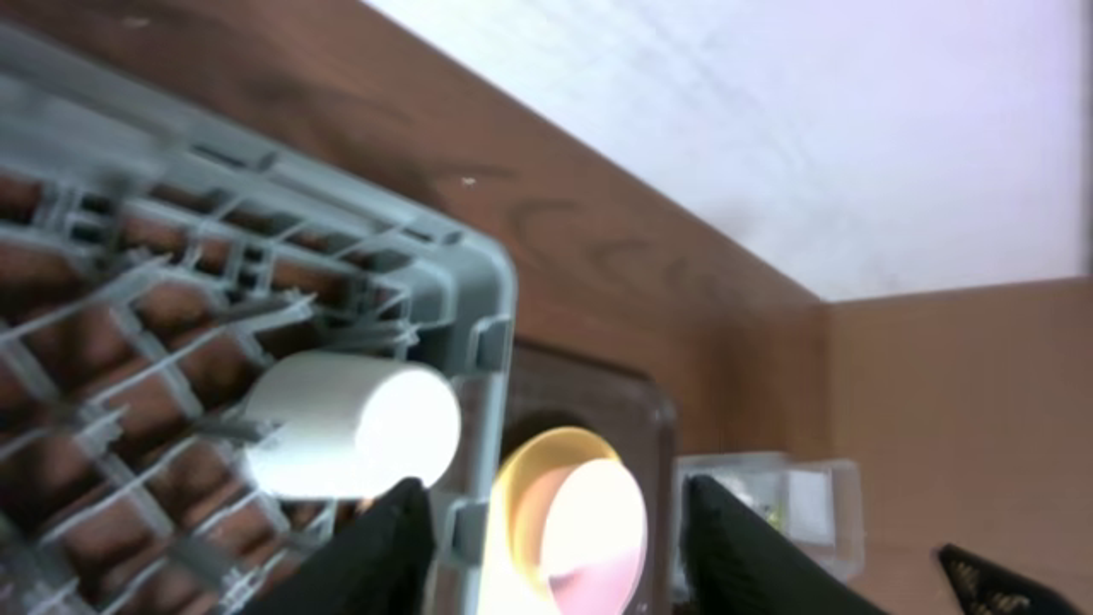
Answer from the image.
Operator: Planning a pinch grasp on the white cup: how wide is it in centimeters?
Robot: 8 centimetres
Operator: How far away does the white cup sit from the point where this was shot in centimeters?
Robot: 23 centimetres
